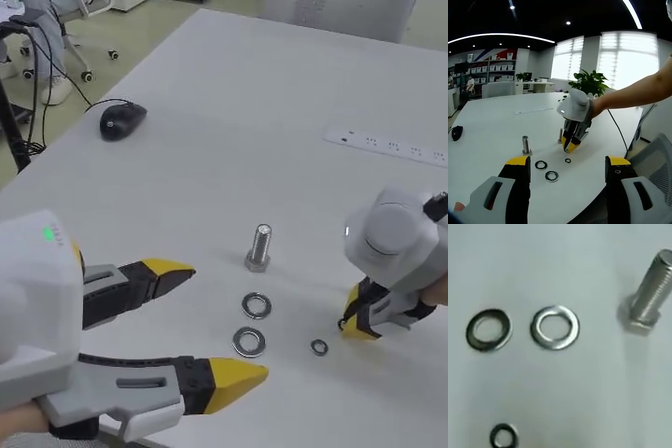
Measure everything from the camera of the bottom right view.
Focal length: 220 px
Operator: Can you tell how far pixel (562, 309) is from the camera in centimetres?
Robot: Roughly 16.2 cm.
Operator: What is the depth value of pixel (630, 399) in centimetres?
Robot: Roughly 13.2 cm.
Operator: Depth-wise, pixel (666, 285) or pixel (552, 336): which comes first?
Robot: Pixel (666, 285).
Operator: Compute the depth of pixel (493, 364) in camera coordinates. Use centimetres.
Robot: Roughly 14.1 cm.
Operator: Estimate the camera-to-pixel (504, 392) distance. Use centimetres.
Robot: Roughly 13.2 cm.
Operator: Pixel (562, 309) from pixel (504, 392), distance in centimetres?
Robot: Roughly 7.4 cm.
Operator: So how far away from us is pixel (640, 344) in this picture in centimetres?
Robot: Roughly 15.2 cm.
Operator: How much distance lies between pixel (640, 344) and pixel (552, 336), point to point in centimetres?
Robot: Roughly 6.4 cm.
